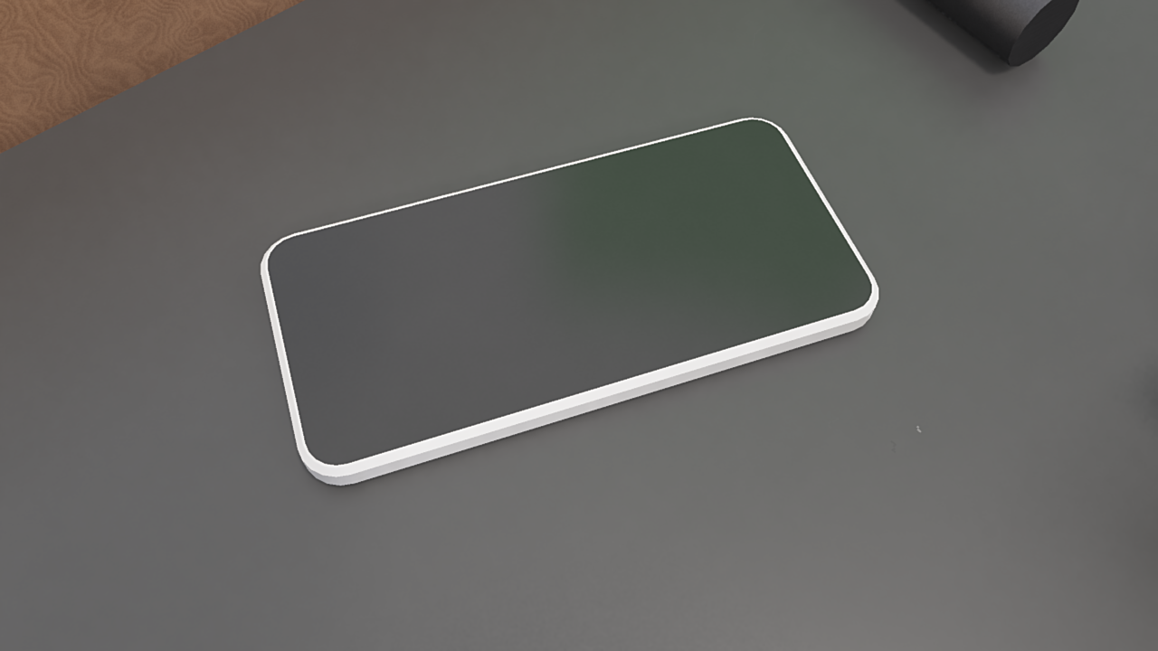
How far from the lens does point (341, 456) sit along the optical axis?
0.217m

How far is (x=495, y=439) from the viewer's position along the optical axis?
22.7cm

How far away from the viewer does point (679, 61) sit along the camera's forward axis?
0.296 m

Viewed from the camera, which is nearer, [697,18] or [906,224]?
[906,224]

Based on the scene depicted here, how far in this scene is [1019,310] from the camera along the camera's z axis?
24.9 centimetres

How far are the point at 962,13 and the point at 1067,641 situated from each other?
0.183 metres

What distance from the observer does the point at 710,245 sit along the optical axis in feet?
0.816

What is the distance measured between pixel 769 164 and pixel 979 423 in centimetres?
8.7

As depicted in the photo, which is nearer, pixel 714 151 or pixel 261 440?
pixel 261 440

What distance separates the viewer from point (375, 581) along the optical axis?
8.29 inches

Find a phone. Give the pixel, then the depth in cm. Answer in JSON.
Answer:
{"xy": [554, 296], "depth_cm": 24.0}

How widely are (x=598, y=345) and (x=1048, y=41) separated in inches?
6.98

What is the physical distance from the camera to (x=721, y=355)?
232 mm

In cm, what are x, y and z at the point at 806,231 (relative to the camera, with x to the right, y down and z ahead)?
(5.9, -2.5, 25.1)

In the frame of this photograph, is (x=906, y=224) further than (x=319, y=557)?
Yes

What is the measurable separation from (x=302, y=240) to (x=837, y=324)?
13.7 cm

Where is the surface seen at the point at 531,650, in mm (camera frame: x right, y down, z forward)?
(-10, 68, 203)

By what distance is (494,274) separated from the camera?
24.3 cm
